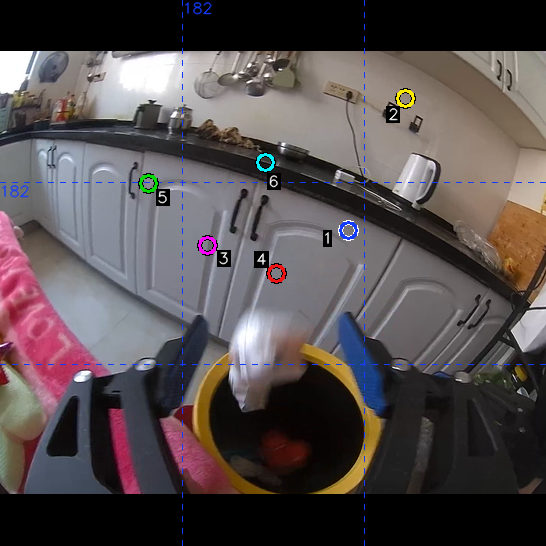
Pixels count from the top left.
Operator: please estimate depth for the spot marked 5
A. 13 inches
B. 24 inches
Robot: B
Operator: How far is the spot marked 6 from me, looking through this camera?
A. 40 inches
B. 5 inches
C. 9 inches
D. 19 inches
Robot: D
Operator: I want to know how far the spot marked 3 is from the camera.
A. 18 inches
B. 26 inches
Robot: B
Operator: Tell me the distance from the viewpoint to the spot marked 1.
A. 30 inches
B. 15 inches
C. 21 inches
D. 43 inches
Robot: C
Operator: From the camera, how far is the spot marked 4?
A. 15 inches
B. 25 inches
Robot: B
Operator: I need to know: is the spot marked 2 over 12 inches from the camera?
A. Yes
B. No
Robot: A
